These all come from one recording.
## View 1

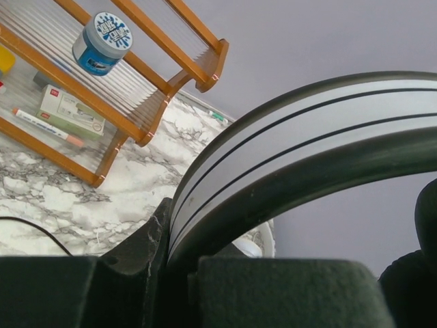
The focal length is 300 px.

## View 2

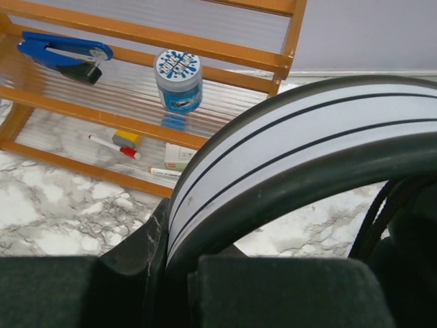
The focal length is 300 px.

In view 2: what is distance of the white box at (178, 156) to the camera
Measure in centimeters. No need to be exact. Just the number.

52

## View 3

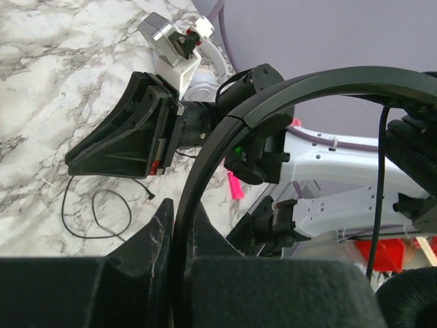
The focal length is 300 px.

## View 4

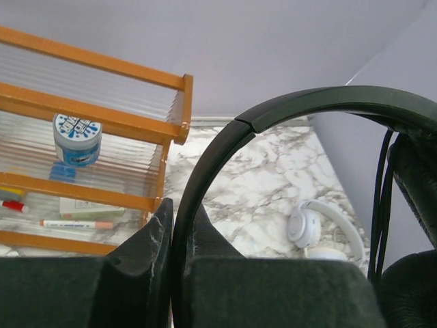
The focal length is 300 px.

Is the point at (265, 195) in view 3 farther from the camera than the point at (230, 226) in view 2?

yes

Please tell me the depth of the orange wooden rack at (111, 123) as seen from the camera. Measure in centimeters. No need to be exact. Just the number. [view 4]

33

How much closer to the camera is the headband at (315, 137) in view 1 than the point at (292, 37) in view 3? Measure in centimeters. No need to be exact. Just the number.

67

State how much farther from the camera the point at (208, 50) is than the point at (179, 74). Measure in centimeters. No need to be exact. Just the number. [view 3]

45

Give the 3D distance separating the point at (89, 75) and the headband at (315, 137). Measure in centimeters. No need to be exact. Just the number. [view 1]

45

